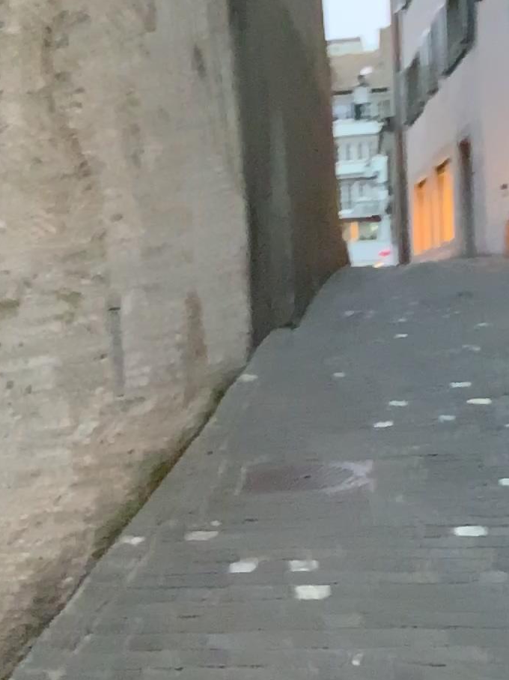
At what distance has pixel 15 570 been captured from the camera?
299 centimetres

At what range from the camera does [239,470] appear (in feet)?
15.7

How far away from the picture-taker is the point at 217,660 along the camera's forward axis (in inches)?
114

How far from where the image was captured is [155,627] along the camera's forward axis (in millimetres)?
3139

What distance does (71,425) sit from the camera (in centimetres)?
360

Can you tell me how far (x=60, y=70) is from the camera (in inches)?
146

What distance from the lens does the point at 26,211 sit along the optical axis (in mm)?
3280

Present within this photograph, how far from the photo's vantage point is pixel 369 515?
4051 millimetres
